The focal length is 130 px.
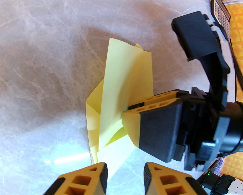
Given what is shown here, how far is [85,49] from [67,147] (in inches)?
4.58

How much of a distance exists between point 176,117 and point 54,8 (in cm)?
18.1

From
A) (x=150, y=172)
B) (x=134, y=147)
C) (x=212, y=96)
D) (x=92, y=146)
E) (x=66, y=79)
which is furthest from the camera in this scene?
(x=134, y=147)

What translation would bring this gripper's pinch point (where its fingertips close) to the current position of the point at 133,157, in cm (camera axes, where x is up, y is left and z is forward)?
(-3.6, -2.2, 8.7)

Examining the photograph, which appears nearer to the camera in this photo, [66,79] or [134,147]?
[66,79]

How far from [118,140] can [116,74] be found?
0.08 metres

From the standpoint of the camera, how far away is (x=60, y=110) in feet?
0.42

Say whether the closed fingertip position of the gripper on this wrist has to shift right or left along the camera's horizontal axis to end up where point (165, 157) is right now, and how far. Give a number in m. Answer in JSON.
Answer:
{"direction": "right", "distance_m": 0.047}

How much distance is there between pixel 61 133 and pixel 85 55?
0.09 metres

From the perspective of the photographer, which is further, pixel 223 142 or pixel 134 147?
pixel 134 147

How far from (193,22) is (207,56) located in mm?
32

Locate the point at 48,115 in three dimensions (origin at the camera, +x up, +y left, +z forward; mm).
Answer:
(-14, 81, 124)

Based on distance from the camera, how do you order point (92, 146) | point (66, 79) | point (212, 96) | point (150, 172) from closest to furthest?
point (150, 172) → point (212, 96) → point (66, 79) → point (92, 146)

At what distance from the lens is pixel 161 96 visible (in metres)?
0.14

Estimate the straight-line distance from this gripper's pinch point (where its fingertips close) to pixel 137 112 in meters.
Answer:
0.05

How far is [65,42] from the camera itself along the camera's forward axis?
0.395 feet

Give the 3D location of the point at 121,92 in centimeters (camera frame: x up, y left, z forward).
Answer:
(1.2, 0.0, 14.6)

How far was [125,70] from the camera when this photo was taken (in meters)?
0.14

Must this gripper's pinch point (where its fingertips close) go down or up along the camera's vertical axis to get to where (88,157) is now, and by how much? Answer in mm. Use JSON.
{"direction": "down", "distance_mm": 27}

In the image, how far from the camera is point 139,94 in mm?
168

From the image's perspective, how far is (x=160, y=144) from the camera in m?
0.11

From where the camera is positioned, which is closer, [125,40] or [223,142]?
[223,142]

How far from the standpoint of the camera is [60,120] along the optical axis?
13.1cm

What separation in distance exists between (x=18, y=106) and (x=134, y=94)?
147mm

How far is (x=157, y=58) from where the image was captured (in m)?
0.17

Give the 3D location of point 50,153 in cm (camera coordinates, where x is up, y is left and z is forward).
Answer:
(-6.3, 8.8, 12.8)

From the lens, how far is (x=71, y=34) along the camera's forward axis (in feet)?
0.40
